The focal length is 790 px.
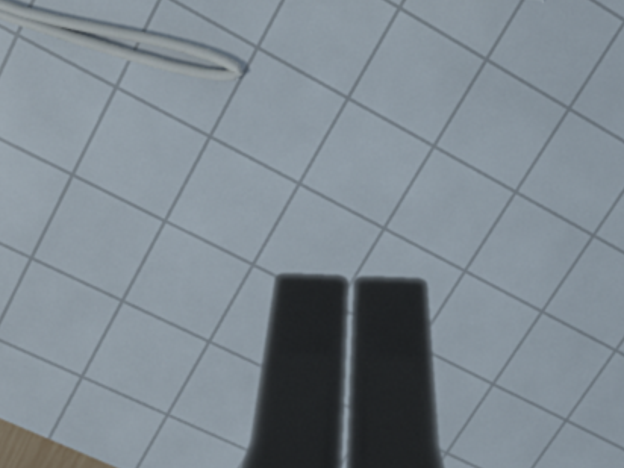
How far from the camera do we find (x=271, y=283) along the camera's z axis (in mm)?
455

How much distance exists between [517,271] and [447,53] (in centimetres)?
13.4

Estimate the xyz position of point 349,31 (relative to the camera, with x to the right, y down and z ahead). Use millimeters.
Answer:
(19, -106, 408)

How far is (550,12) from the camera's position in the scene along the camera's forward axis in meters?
0.404

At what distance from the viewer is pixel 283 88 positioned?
0.418 meters

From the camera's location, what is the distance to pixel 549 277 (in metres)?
0.455

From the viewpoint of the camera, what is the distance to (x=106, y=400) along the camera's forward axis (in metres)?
0.480

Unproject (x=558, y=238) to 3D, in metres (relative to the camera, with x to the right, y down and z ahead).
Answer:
(0.142, 0.003, 0.447)

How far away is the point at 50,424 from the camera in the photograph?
0.485 m

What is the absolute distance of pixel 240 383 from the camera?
1.564 ft

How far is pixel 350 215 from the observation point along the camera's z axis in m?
0.442

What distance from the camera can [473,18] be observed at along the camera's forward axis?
1.331ft

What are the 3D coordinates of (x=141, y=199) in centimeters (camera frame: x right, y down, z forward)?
(-9.3, -1.9, 43.8)
